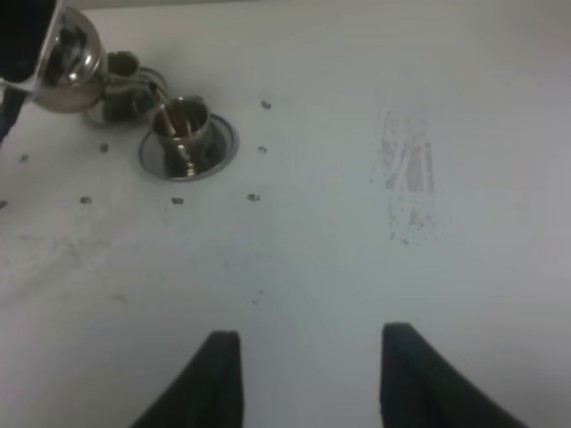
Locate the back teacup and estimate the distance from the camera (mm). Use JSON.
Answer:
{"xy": [125, 88], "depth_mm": 562}

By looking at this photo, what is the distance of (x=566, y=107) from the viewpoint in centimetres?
52.2

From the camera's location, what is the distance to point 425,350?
0.102 meters

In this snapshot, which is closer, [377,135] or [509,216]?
[509,216]

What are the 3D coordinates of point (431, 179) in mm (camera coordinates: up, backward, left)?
(34, -480, -132)

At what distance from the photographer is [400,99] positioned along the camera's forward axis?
0.555 m

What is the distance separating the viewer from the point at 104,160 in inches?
21.25

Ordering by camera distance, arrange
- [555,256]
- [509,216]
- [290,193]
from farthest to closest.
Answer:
1. [290,193]
2. [509,216]
3. [555,256]

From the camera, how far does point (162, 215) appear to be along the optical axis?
19.12 inches

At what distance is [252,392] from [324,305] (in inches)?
3.31

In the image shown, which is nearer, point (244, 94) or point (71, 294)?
point (71, 294)

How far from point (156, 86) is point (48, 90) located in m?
0.179

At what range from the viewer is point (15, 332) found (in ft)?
1.387

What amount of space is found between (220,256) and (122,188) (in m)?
0.133

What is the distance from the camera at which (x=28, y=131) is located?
1.909ft

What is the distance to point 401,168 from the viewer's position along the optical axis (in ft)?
1.612

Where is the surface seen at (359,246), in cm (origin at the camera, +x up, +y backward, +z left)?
(-2.4, -44.1, -6.2)

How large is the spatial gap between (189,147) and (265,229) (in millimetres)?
109
